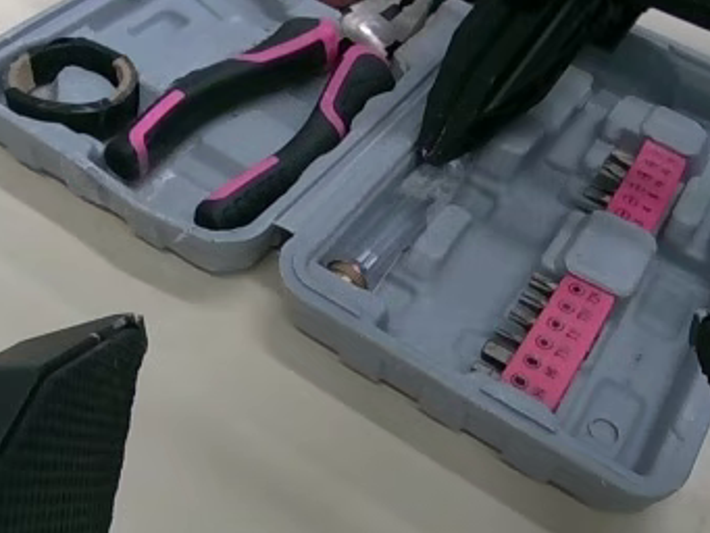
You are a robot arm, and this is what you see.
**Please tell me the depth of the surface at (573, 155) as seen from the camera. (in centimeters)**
28.3

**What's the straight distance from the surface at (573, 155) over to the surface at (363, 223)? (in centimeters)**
8.6

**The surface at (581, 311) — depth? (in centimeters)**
23.0

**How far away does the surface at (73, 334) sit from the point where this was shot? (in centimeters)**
8.7

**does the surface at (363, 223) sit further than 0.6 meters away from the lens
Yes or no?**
no

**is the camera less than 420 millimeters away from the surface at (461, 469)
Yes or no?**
yes

